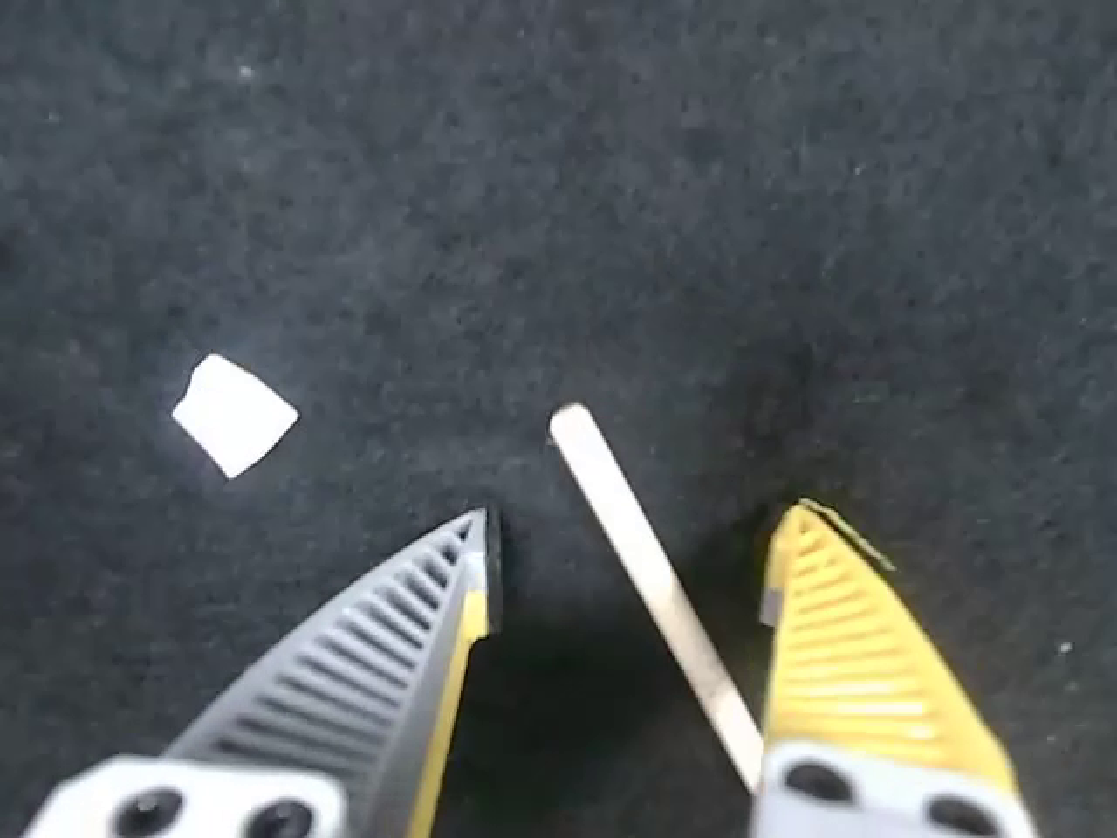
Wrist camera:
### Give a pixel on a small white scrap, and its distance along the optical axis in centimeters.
(x=236, y=418), 11.1 cm

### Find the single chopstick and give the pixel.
(x=650, y=578)

